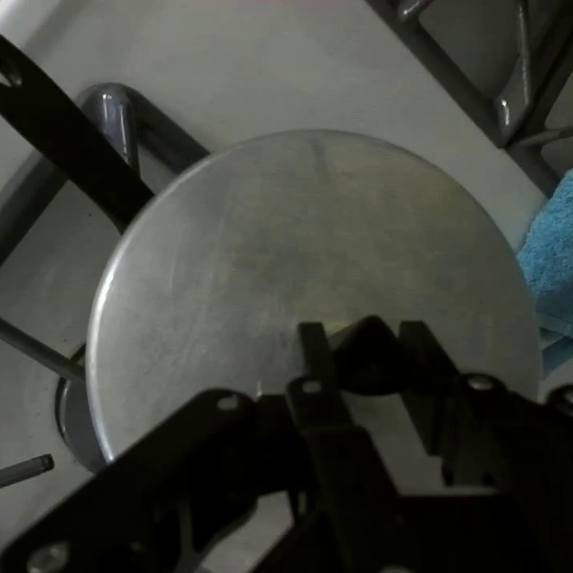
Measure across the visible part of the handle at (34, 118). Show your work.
True size ≈ 2.2 cm
Opposite edges: (20, 134), (62, 91)
Size in pixels = √((62 - 20)² + (134 - 91)²) = 60 px
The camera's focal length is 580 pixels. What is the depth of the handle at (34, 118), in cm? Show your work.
Depth = focal length × true size / size in pixels = 580 × 2.2 / 60 = 21.3 cm
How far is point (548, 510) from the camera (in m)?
0.082
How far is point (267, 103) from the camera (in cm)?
32.9
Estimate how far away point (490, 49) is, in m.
0.397
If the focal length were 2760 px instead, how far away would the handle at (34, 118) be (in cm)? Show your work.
Depth = focal length × true size / size in pixels = 2760 × 2.2 / 60 = 101.2 cm
